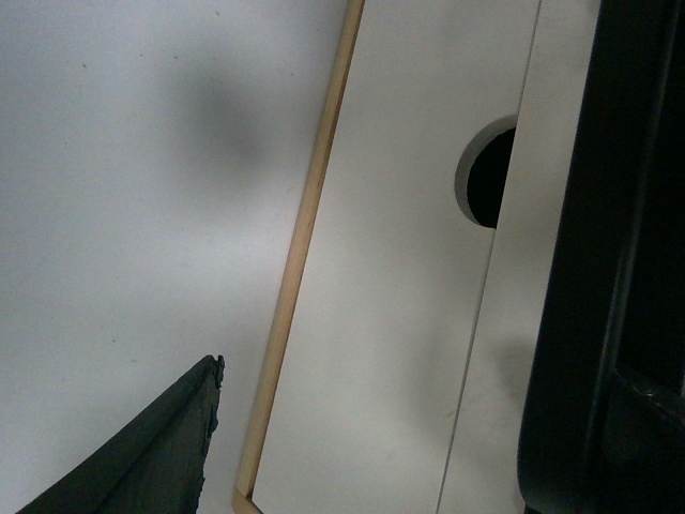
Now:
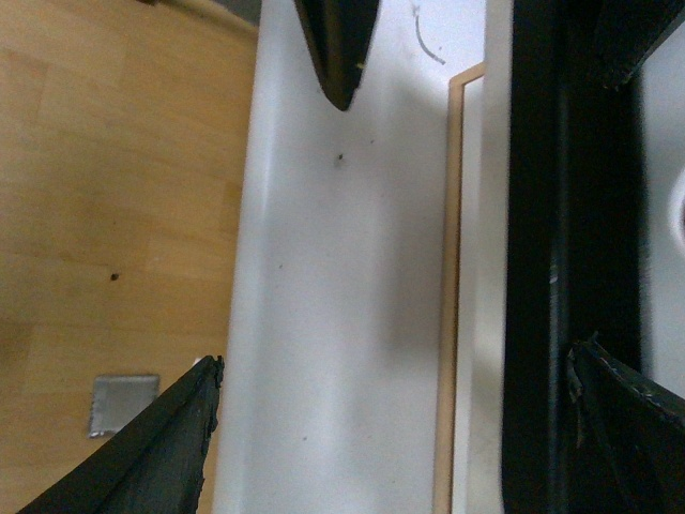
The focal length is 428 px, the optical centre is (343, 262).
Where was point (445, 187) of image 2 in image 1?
[336, 49]
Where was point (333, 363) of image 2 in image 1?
[79, 244]
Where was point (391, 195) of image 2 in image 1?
[237, 27]
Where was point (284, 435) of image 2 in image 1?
out of view
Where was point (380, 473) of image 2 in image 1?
hidden
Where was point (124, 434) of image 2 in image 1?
on the gripper
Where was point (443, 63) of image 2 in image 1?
out of view
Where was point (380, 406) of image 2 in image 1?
[164, 323]
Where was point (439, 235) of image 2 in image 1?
[314, 111]
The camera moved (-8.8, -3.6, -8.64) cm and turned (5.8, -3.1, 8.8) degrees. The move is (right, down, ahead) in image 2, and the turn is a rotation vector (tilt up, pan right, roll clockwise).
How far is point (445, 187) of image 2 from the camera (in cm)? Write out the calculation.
Same point in image 1: (336, 49)
Lens distortion: small
Corrected for the turn = (336, 49) rotated by (-5.8, 3.1, -8.8) degrees = (331, 102)
Disparity in x = 331 - 445 = -114 px
Pixels from centre = 331 - 343 = -12 px
Depth = (focal length * move right - pixels from centre * move ahead) / disparity = (428 * (-8.8) - (-12) * (-8.64)) / (-114) = (-3766.4 - 103.68) / (-114) = -3870.08 / (-114) = 33.9 cm
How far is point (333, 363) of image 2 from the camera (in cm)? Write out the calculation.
Same point in image 1: (79, 244)
Lens distortion: small
Corrected for the turn = (79, 244) rotated by (-5.8, 3.1, -8.8) degrees = (112, 325)
Disparity in x = 112 - 333 = -221 px
Pixels from centre = 112 - 343 = -231 px
Depth = (focal length * move right - pixels from centre * move ahead) / disparity = (428 * (-8.8) - (-231) * (-8.64)) / (-221) = (-3766.4 - 1995.84) / (-221) = -5762.24 / (-221) = 26.1 cm
